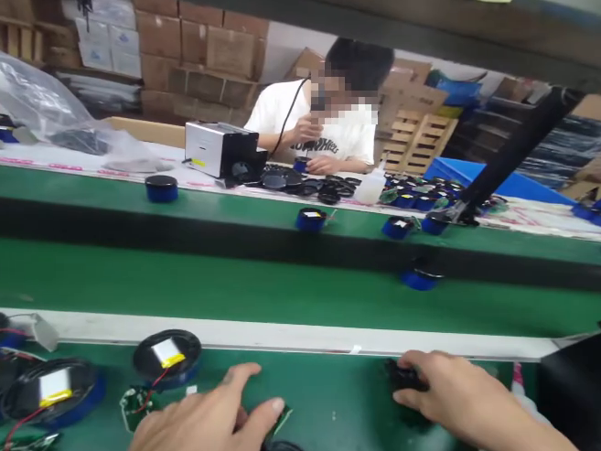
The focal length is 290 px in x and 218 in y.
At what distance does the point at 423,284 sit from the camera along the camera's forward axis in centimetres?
48.5

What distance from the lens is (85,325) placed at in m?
0.33

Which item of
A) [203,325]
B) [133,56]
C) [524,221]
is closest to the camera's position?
[203,325]

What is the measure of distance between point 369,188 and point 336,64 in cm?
43.5

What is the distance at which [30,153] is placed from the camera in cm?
66.7

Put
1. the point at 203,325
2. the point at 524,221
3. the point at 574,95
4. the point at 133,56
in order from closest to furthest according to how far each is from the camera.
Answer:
the point at 203,325, the point at 574,95, the point at 524,221, the point at 133,56

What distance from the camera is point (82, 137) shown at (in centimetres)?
71.9

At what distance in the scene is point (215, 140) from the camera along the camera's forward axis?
666 mm

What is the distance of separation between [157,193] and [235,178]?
18.8cm

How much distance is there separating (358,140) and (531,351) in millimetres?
906

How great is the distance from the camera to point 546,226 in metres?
0.88

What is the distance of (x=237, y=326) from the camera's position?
13.74 inches

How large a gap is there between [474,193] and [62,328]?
817mm

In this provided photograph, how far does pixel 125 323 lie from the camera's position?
335 millimetres

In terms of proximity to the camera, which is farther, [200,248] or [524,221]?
[524,221]

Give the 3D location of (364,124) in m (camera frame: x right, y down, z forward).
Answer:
(0.228, -0.473, 1.021)

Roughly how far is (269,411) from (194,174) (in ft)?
2.11

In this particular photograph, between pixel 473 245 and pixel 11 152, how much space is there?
1086 mm

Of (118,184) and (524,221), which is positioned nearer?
(118,184)

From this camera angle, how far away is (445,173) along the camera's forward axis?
55.70 inches

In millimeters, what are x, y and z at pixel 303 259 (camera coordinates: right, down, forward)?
(6, 91, 586)

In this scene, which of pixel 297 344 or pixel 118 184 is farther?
pixel 118 184

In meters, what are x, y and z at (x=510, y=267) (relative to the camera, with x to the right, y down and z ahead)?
(0.443, 0.117, 0.605)
